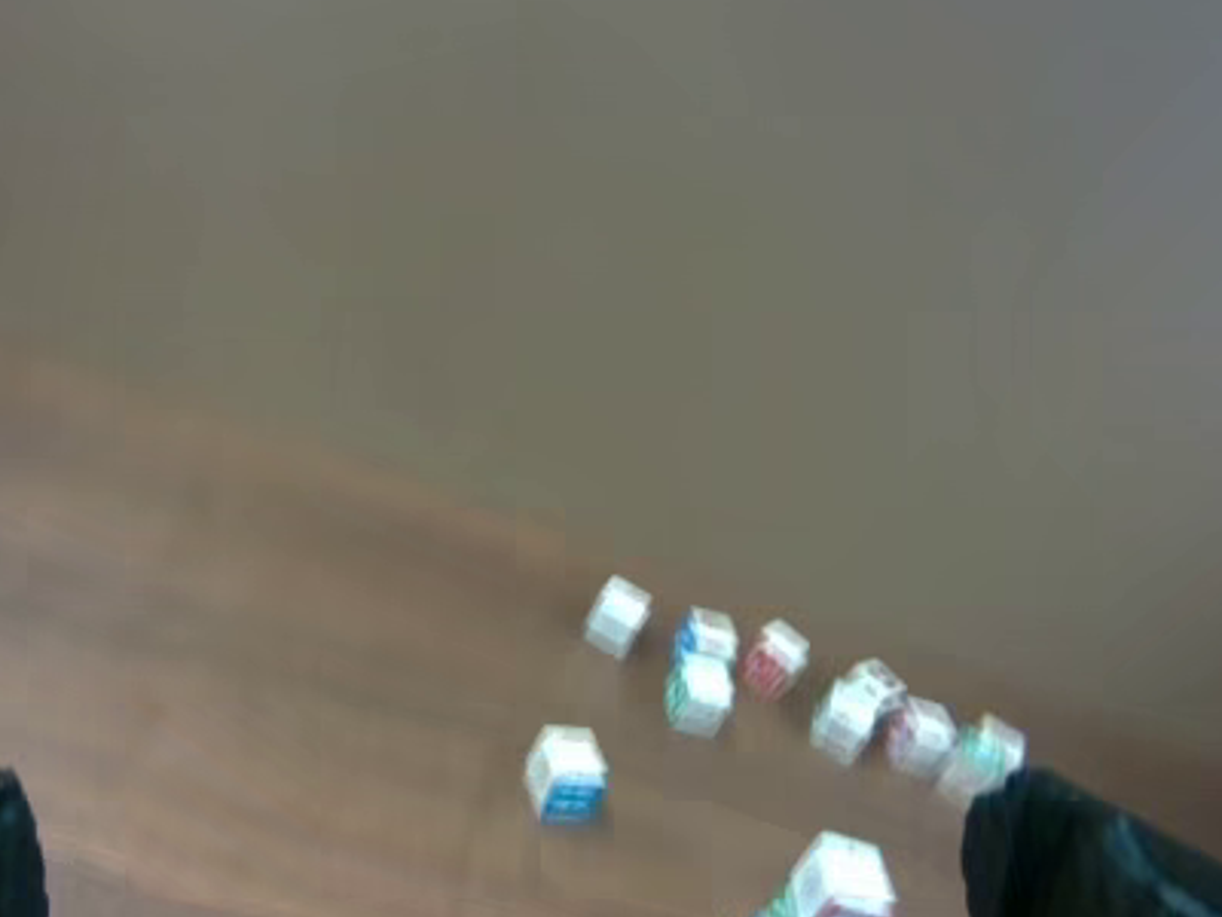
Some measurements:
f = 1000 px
[request] Give me the width of the baseball cube at (566,762), please. (Unit: cm)
[reply] 4.2
[request] How far away does the baseball cube at (566,762) sit from the point where this was shot in cm?
[reply] 52.2
